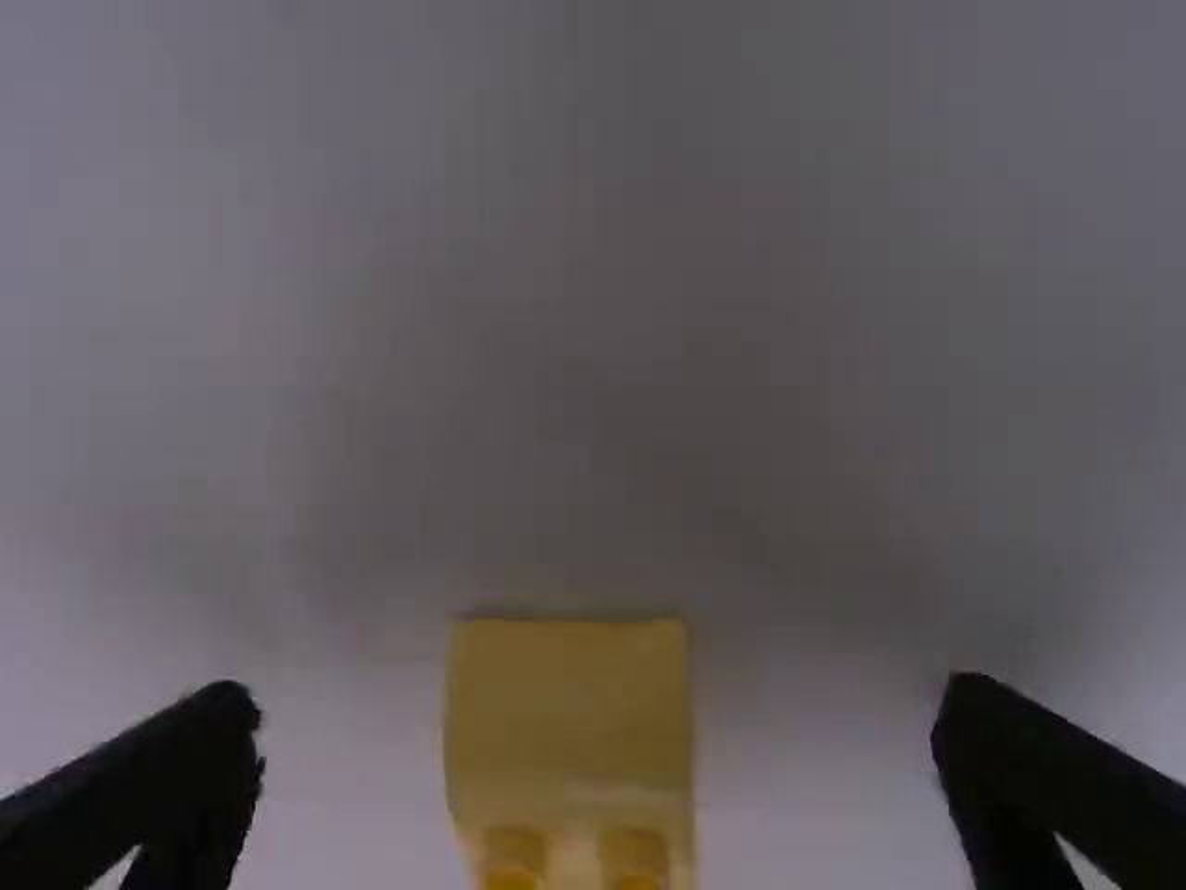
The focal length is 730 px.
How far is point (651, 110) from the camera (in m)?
0.068
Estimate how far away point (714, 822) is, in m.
0.131
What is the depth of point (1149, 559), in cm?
9.2
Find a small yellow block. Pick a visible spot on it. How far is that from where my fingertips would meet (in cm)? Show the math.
Where the fingertips would meet: pixel (600, 720), depth ≈ 9.5 cm
Small yellow block: pixel (569, 714), depth ≈ 9.4 cm
Ahead = object depth − fingertip depth = 9.4 − 9.5 = -0.1 cm
Right of the fingertips ≈ -0.4 cm
Down from the fingertips ≈ -0.1 cm
Total distance = √(ahead² + right² + down²) = √((-0.1)² + (-0.4)² + (-0.1)²) = 0.4 cm
